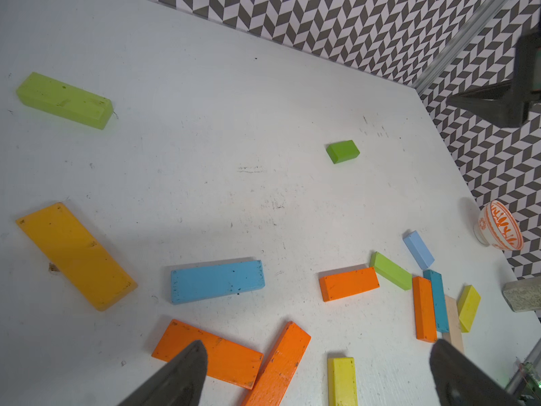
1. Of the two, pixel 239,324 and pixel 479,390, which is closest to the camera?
Pixel 479,390
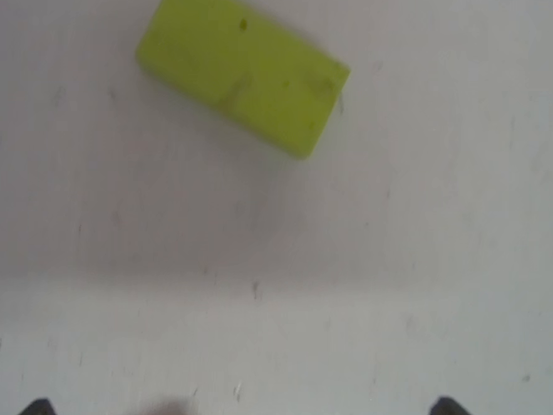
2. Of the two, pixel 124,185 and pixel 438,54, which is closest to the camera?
Pixel 124,185
